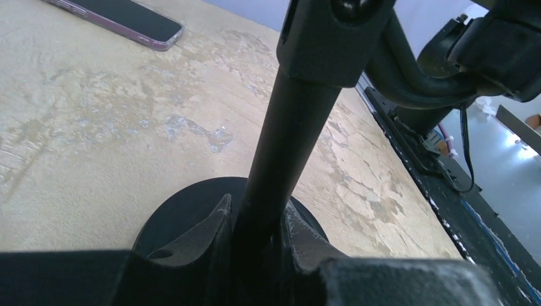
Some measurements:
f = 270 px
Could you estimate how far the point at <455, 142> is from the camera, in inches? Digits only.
19.0
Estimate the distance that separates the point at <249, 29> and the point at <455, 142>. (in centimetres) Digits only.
41.1
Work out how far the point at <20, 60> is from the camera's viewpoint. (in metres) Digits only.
0.205
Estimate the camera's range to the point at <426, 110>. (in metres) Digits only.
0.380
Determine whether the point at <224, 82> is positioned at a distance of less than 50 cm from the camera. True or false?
True
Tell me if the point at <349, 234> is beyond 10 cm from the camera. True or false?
True
